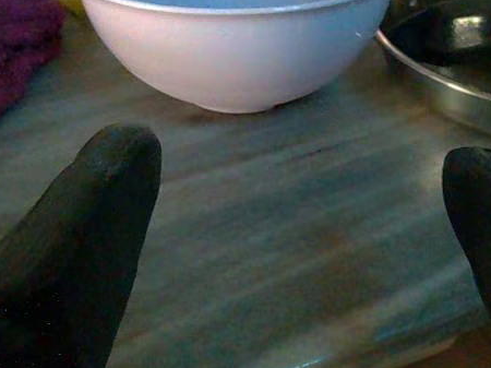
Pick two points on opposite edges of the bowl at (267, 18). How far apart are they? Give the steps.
Actual size ≈ 10.6 cm
Edges: (88, 18), (382, 18)
Size in the image = 382 − 88 = 294 px
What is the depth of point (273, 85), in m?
0.158
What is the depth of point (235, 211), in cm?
14.9
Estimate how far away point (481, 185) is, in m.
0.085
